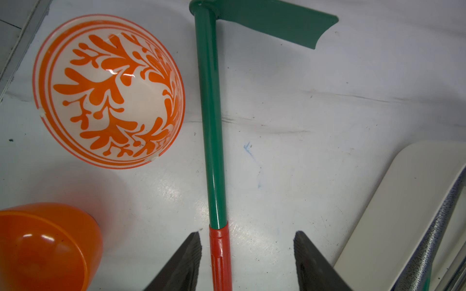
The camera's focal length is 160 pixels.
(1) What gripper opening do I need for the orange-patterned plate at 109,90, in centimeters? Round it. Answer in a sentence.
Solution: The orange-patterned plate at 109,90 is approximately 11 cm in width.
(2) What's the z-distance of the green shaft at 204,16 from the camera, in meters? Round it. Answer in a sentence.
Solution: The green shaft at 204,16 sits 0.16 m from the camera.
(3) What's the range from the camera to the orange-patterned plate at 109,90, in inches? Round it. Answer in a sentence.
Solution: In camera coordinates, the orange-patterned plate at 109,90 has a depth of 6 in.
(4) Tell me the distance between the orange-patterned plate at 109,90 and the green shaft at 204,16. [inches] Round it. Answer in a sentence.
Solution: The direct distance between the orange-patterned plate at 109,90 and the green shaft at 204,16 works out to 5 in.
